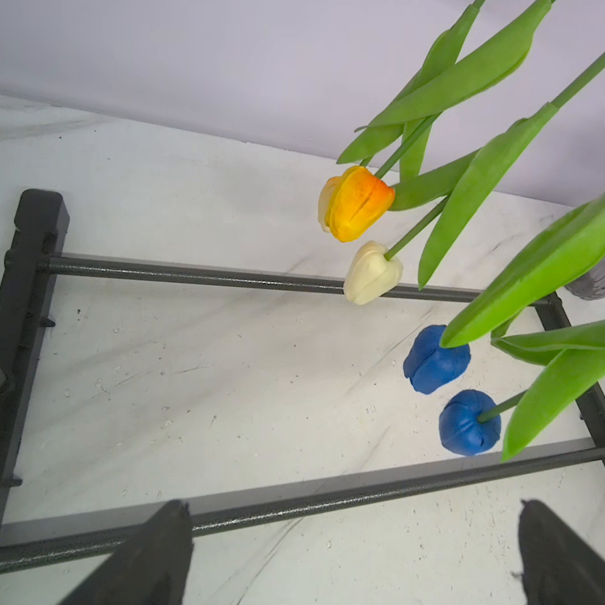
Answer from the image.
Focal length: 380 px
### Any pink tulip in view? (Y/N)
N

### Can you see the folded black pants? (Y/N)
N

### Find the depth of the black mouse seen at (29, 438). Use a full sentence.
I'd need a view that shows the black mouse, and this one doesn't.

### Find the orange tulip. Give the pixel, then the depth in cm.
(357, 203), 21.7 cm

